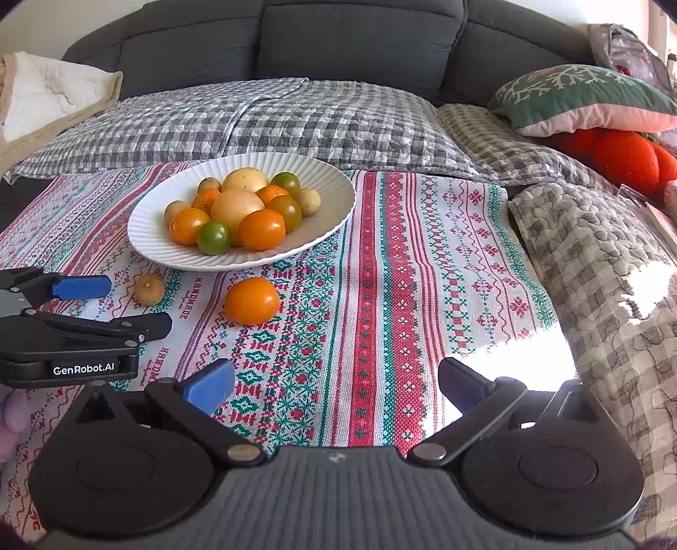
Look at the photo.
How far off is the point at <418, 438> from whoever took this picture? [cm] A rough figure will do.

~16 cm

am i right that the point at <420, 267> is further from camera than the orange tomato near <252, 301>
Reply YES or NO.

YES

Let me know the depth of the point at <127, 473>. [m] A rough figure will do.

~0.04 m

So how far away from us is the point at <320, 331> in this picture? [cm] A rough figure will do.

~21 cm

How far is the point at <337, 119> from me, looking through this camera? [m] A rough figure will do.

~0.41 m

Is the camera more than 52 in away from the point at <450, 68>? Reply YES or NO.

NO

